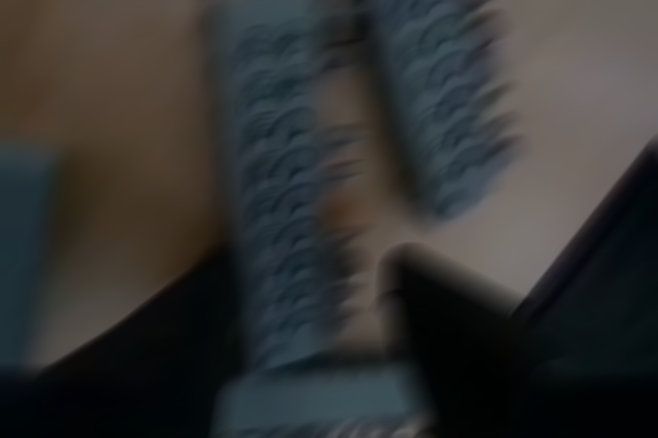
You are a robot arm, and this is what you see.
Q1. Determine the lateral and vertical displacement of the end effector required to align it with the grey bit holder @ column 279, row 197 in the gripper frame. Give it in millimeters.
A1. 7 millimetres to the left; 21 millimetres up

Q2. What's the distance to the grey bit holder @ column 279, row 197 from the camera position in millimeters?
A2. 94 millimetres

